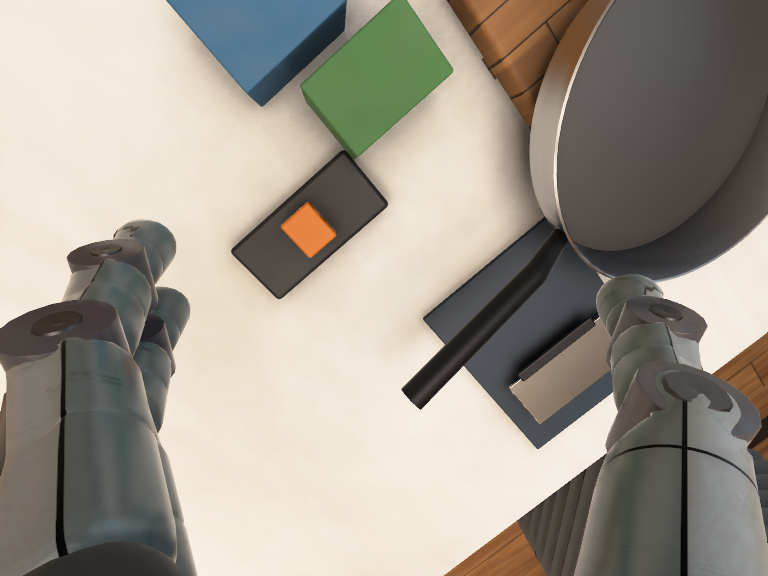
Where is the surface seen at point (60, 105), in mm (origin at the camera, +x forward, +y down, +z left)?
(305, -140, 248)

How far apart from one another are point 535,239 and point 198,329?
1.062 feet

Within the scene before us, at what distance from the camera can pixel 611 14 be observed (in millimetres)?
285

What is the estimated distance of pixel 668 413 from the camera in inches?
2.78

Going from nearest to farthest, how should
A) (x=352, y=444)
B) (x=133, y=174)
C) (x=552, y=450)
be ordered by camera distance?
1. (x=133, y=174)
2. (x=352, y=444)
3. (x=552, y=450)

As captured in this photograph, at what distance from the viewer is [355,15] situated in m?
0.312

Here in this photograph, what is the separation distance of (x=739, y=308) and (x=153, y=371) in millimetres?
553

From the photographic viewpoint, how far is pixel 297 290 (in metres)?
0.367

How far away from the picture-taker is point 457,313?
386mm

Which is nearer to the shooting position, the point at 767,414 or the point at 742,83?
the point at 742,83

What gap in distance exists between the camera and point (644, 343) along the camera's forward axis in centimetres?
9.3

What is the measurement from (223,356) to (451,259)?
0.766ft

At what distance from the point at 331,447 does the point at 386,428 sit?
0.061 meters

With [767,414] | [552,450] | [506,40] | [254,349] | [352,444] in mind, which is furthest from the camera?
[767,414]

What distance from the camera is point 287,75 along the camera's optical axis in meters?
0.299

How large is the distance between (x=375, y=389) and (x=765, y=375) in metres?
1.712

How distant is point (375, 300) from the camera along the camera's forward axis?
37.8cm

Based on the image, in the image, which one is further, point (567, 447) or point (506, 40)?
point (567, 447)

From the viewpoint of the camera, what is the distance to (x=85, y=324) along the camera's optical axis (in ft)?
0.227

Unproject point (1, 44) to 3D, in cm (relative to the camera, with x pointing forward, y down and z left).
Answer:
(29.0, -17.7, 27.9)

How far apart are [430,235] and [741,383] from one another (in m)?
1.656

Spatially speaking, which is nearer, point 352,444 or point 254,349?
point 254,349

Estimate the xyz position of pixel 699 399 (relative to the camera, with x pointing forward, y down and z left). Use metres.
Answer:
(0.073, 0.020, -0.058)
